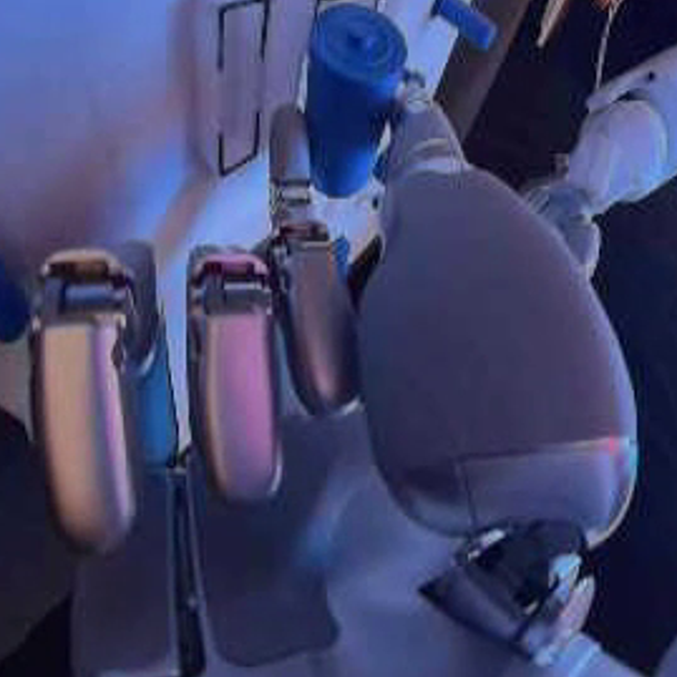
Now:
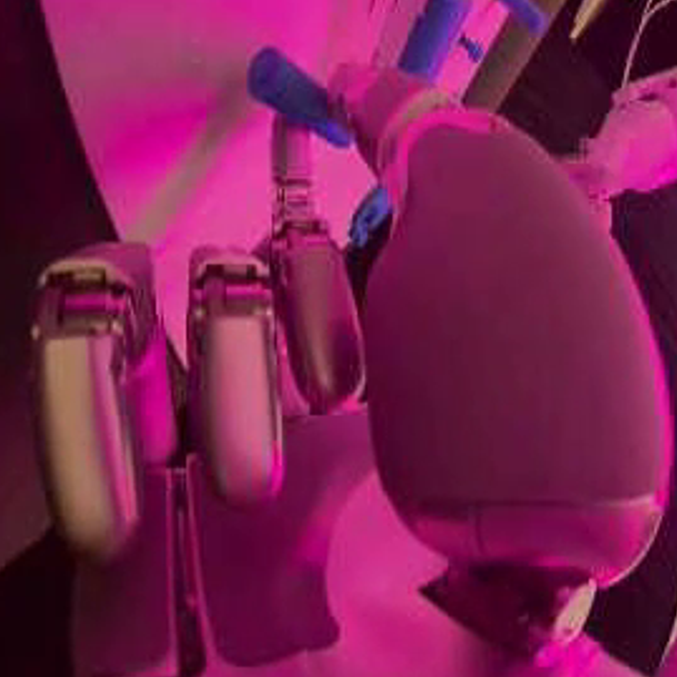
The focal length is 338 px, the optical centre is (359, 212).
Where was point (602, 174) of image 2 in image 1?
[586, 190]
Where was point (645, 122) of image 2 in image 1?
[626, 124]
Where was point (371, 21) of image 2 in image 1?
[237, 82]
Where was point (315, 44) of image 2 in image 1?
[172, 126]
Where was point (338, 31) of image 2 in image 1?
[204, 102]
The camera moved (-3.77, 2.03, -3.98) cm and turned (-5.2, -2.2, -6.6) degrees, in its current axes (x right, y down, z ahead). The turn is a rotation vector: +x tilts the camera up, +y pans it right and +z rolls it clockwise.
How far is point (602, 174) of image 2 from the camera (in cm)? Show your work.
In image 1: (586, 190)
Lens distortion: too large to triangulate
Depth by eye ≈ 35.3 cm
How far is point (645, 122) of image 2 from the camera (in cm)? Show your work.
In image 1: (626, 124)
Lens distortion: too large to triangulate
Depth by eye ≈ 31.6 cm
